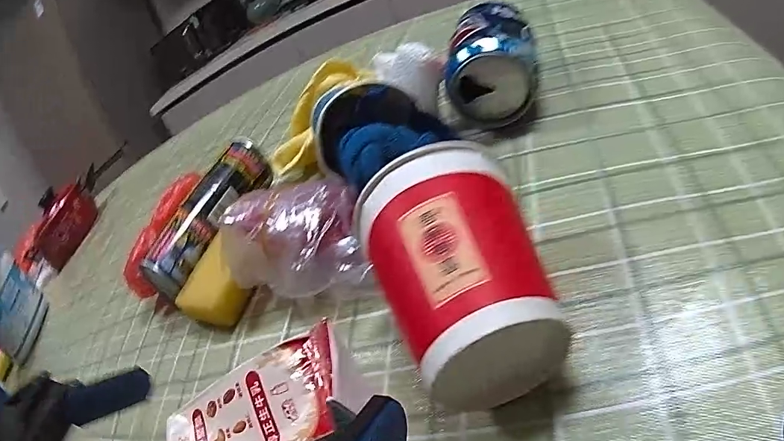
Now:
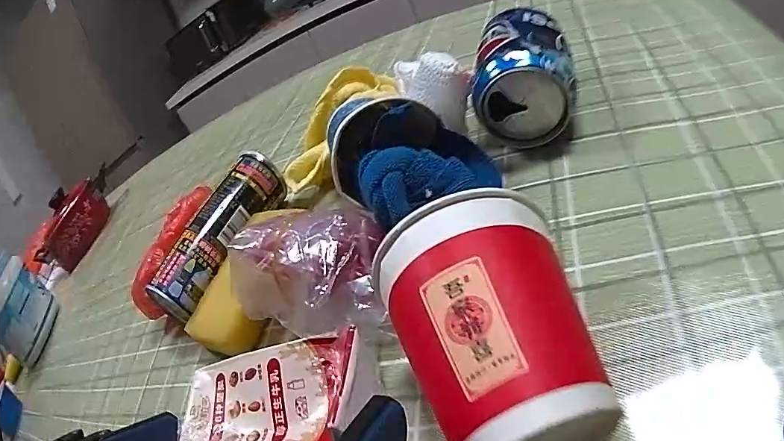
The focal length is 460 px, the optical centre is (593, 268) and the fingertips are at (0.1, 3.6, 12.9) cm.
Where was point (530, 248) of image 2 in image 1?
[488, 190]
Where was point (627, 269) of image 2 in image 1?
[581, 225]
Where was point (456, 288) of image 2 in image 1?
[427, 218]
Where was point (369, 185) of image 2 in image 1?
[349, 157]
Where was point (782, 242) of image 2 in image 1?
[728, 198]
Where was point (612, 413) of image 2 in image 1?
[562, 329]
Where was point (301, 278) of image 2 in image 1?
[287, 246]
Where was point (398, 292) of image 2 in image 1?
[377, 227]
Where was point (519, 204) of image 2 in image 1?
[483, 157]
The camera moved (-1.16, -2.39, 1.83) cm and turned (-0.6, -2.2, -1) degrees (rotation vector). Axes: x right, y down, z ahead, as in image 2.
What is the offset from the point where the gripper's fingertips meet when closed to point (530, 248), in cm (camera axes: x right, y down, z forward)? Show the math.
Match in image 1: (488, 190)
Lens distortion: small
Corrected for the turn = (488, 190) rotated by (0.6, 2.2, 1) degrees = (508, 184)
Parallax in y = 184 - 248 = -64 px
Pixels from centre = 184 - 268 = -84 px
Depth = (focal length * move down - pixels from centre * move ahead) / parallax = (460 * (-2.39) - (-84) * 1.83) / (-64) = (-1099.4 - (-153.72)) / (-64) = -945.68 / (-64) = 14.8 cm
Right of the camera = (x - centre x) * depth / focal length = (530 - 593) * 14.8 / 460 = -2.0 cm
Down from the camera = (y - centre y) * depth / focal length = (248 - 268) * 14.8 / 460 = -0.6 cm
Offset = (right, down, depth) - fingertips = (-2.0, -0.6, 14.8) - (0.1, 3.6, 12.9) = (-2.1, -4.2, 1.9) cm
Between the fingers? no
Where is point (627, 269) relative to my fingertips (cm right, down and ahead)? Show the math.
Match in image 1: (581, 225)
Lens distortion: small
Corrected for the turn = (581, 225) rotated by (0.6, 2.2, 1) degrees = (599, 220)
Parallax in y = 220 - 269 = -49 px
Pixels from centre = 220 - 268 = -48 px
Depth = (focal length * move down - pixels from centre * move ahead) / parallax = (460 * (-2.39) - (-48) * 1.83) / (-49) = (-1099.4 - (-87.84)) / (-49) = -1011.56 / (-49) = 20.6 cm
Right of the camera = (x - centre x) * depth / focal length = (627 - 593) * 20.6 / 460 = 1.5 cm
Down from the camera = (y - centre y) * depth / focal length = (269 - 268) * 20.6 / 460 = 0.0 cm
Offset = (right, down, depth) - fingertips = (1.5, 0.0, 20.6) - (0.1, 3.6, 12.9) = (1.4, -3.6, 7.7) cm
Between the fingers? no
